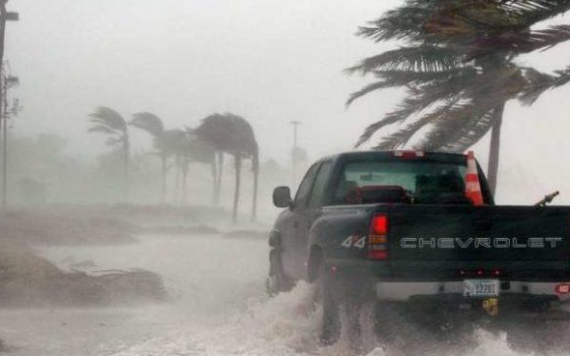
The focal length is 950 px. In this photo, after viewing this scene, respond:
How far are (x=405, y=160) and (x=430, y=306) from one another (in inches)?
95.5

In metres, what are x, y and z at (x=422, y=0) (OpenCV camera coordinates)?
(2.76, -3.56, 19.00)

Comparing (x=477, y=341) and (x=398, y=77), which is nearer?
(x=477, y=341)

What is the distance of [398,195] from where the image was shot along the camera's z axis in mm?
9636

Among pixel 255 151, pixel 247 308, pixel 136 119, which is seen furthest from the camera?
pixel 136 119

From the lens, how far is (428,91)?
2112cm

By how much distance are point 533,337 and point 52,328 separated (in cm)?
553

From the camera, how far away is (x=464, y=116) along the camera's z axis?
1531 cm

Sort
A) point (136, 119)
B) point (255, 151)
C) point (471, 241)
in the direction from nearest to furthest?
point (471, 241)
point (255, 151)
point (136, 119)

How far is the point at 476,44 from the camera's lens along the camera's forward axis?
446 inches

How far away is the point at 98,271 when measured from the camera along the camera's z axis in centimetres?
1883

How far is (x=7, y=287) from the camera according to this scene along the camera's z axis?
14.0 m

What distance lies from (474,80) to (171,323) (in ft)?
31.9

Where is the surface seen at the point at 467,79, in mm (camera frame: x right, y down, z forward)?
(3880, -2083, 20069)

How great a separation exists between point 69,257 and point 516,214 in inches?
679

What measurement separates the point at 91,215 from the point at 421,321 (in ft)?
144

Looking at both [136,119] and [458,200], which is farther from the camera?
[136,119]

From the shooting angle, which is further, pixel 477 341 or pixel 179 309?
pixel 179 309

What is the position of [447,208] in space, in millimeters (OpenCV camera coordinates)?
(1355, 254, 7896)

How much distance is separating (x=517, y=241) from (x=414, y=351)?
1.29m

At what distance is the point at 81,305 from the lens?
13760mm

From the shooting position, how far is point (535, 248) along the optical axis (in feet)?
26.4

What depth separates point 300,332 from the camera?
915cm
